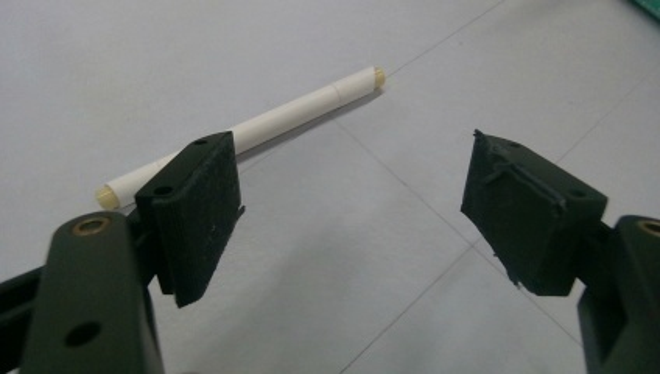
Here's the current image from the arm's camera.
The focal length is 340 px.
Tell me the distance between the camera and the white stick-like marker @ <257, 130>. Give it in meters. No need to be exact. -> It's roughly 0.16 m from the lens.
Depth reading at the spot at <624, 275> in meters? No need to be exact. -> The spot at <624, 275> sits about 0.06 m away.
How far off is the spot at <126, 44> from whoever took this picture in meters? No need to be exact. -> Roughly 0.21 m.
